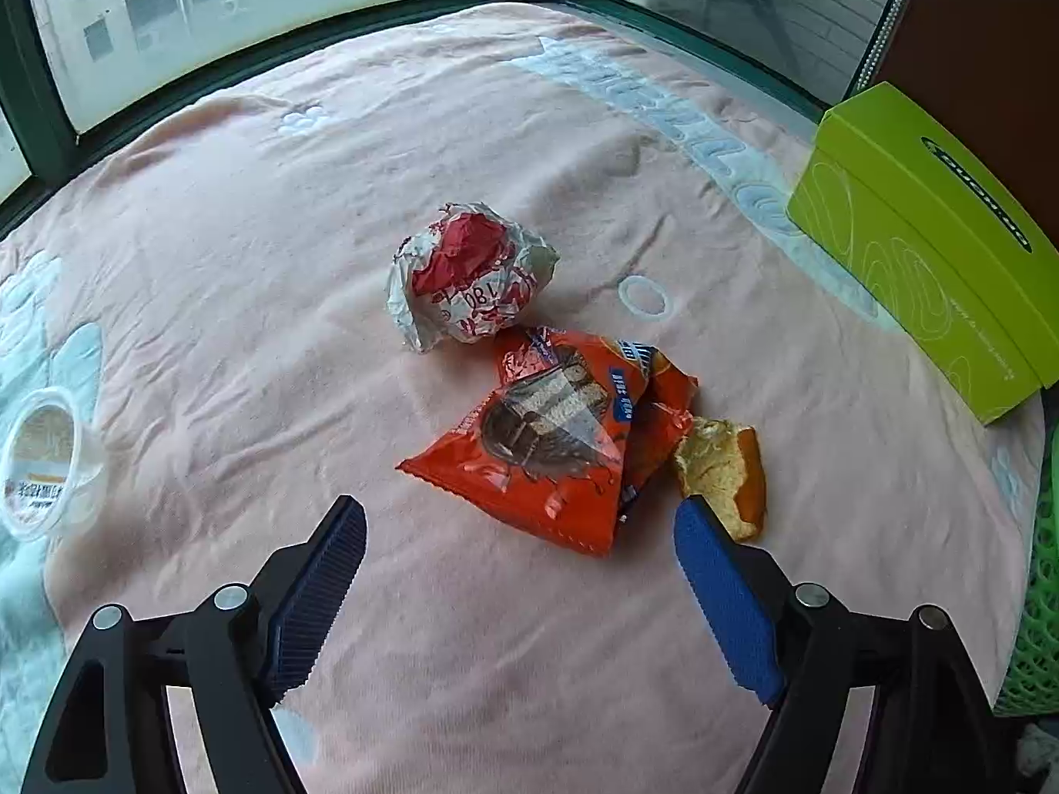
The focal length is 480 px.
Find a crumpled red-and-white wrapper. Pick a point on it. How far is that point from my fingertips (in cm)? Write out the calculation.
Where the fingertips would meet: at (515, 501), depth ≈ 13.1 cm
Crumpled red-and-white wrapper: at (468, 280), depth ≈ 16.2 cm
Forward = object depth - fingertip depth = 16.2 - 13.1 = 3.1 cm
Right of the fingertips ≈ -1.6 cm
Down from the fingertips ≈ -6.8 cm
Straight-line distance = √(forward² + right² + down²) = √(3.1² + (-1.6)² + (-6.8)²) = 7.6 cm
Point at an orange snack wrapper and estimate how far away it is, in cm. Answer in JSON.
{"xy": [563, 439], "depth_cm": 13.9}
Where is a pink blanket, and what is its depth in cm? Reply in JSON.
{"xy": [441, 662], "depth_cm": 13.3}
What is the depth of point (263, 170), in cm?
25.2
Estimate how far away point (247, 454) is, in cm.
16.2
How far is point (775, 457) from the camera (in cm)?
17.8
